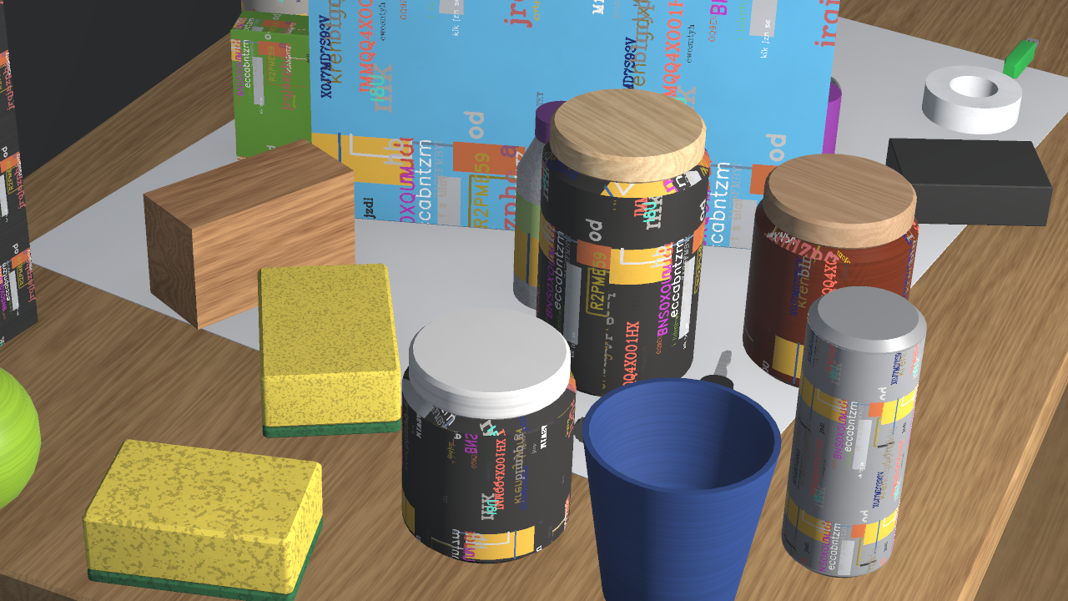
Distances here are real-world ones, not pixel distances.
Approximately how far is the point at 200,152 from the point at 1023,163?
511 mm

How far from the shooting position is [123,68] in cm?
171.3

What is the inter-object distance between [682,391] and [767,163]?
280mm

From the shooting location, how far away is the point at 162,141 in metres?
1.342

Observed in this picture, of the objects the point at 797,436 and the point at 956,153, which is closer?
the point at 797,436

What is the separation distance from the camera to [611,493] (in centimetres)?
92.1

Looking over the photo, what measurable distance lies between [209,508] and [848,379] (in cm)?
29.5

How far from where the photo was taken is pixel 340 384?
3.484ft

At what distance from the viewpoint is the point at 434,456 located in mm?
966

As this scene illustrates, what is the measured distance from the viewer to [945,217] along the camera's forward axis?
128.0 centimetres

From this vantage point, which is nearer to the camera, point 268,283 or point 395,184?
point 268,283

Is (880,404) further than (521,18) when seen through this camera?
No

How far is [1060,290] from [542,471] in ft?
1.317

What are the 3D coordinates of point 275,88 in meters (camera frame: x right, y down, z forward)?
(-0.158, -0.130, 1.293)

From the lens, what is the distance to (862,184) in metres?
1.107

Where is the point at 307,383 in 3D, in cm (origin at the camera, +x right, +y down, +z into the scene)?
(-11.4, 4.2, 105.9)

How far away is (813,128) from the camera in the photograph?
1204 mm

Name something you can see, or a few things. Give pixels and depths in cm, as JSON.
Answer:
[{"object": "jar", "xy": [622, 234], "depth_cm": 105.6}, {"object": "plug", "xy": [1020, 58], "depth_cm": 145.6}]
